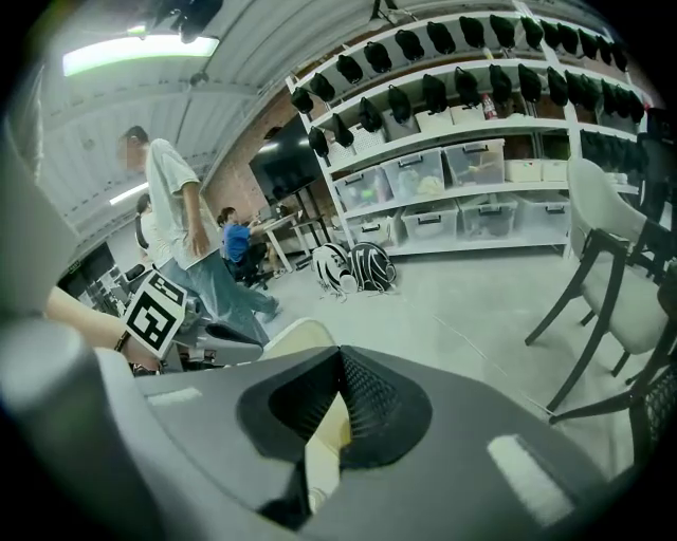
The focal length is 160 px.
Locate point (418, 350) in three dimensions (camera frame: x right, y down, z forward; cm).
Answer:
(40.2, 42.1, 72.9)

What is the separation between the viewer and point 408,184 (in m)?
1.010

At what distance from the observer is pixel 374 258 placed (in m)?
1.113

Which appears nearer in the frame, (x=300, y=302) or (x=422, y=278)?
(x=422, y=278)

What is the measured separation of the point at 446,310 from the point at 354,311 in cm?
62.7

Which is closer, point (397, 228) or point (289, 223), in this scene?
point (397, 228)

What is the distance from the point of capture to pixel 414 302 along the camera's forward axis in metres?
1.014

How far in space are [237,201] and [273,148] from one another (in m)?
2.131

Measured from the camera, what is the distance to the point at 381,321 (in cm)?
99.2

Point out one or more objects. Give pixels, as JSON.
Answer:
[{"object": "bin", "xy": [293, 339]}]

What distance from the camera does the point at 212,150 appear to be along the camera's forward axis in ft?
7.945

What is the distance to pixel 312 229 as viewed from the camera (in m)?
2.171

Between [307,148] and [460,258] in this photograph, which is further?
[307,148]

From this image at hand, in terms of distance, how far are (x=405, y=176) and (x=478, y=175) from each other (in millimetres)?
506

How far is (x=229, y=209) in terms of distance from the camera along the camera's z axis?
6.097ft

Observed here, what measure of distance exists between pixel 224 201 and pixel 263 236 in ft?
7.712

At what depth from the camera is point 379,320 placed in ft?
3.287

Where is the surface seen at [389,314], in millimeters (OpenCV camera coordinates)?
(326, 301, 1016)
